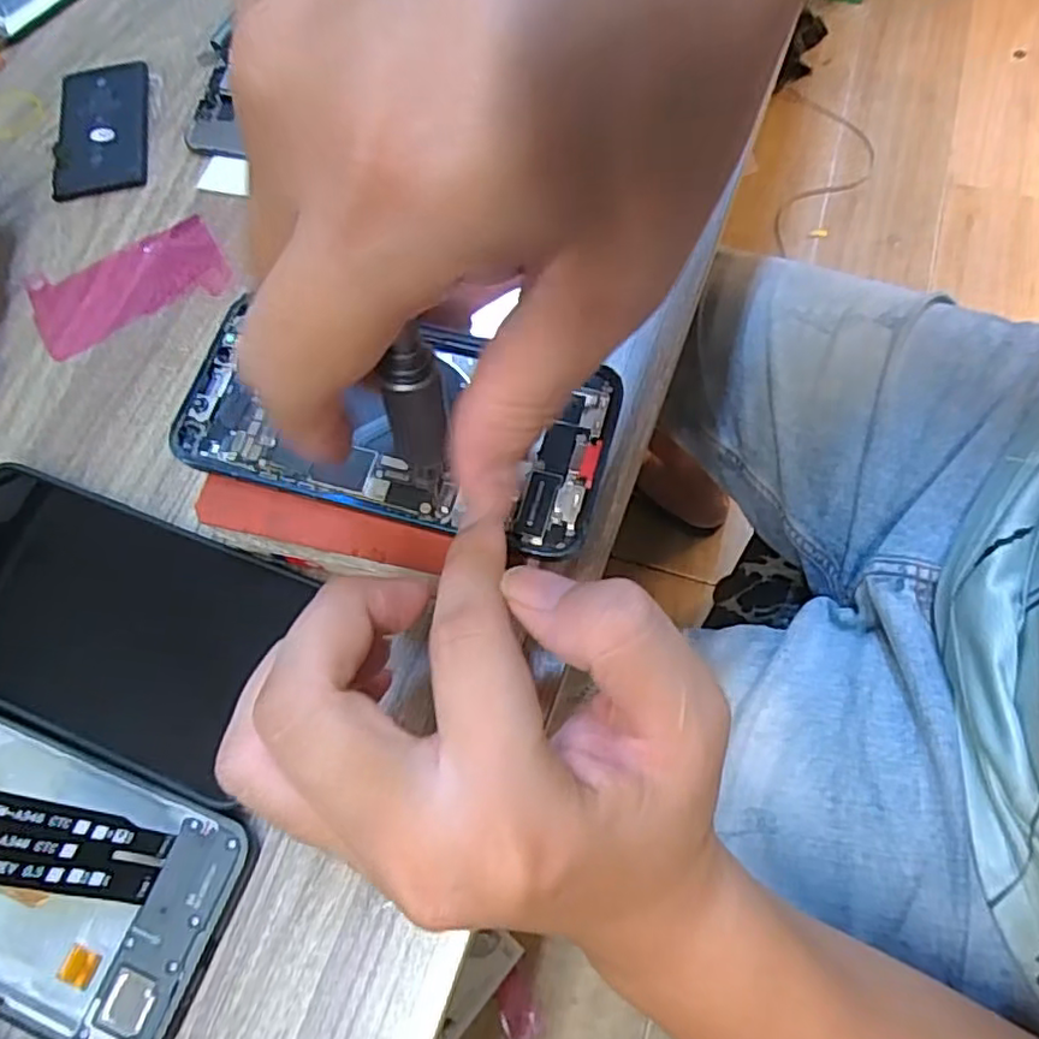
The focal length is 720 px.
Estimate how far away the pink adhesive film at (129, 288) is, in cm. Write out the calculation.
Endpoints: (36, 329), (219, 248)
Physical size: about 9.1 cm
Apparent size = sqrt((219 - 36)^2 + (329 - 248)^2) = 200 px
Depth = focal length * physical size / apparent size = 720 * 9.1 / 200 = 32.8 cm
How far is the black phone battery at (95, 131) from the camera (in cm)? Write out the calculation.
Endpoints: (100, 67), (100, 194)
Physical size: about 6.4 cm
Apparent size = 194 - 67 = 127 px
Depth = focal length * physical size / apparent size = 720 * 6.4 / 127 = 36.3 cm
